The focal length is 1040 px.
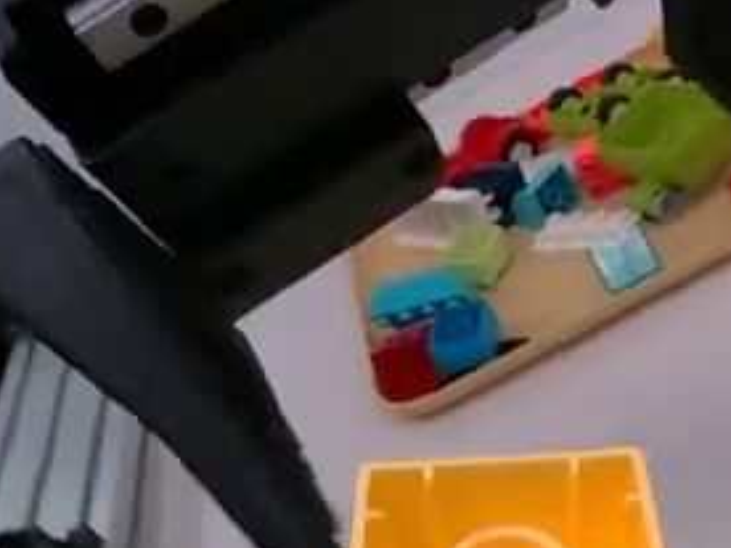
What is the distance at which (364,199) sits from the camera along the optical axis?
196 mm

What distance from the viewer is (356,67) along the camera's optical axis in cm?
17.9

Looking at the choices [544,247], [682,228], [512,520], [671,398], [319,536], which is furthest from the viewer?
[544,247]

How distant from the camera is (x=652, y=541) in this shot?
101mm

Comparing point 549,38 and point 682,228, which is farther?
point 549,38

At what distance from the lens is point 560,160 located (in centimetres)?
65.5

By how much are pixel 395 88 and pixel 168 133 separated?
41 mm

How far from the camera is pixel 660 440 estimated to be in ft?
1.522

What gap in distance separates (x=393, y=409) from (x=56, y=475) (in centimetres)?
22.6

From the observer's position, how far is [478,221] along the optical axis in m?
0.655

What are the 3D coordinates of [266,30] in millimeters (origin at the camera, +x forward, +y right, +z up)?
(169, -15, 37)

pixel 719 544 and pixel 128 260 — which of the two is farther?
pixel 719 544

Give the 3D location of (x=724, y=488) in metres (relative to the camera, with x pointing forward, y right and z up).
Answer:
(0.424, 0.154, -0.092)

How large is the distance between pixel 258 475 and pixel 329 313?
572 mm

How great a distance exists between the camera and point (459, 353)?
561 mm

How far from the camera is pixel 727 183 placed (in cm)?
58.1

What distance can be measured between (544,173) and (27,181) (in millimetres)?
521

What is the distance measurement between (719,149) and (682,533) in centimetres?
25.0

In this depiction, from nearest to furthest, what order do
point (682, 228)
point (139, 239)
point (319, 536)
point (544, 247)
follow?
1. point (319, 536)
2. point (139, 239)
3. point (682, 228)
4. point (544, 247)

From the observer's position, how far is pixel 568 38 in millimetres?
862

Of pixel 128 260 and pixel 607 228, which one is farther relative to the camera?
pixel 607 228

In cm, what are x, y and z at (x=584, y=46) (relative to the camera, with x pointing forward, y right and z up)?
(83.1, 17.4, 18.0)

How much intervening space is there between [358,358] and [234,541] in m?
0.139
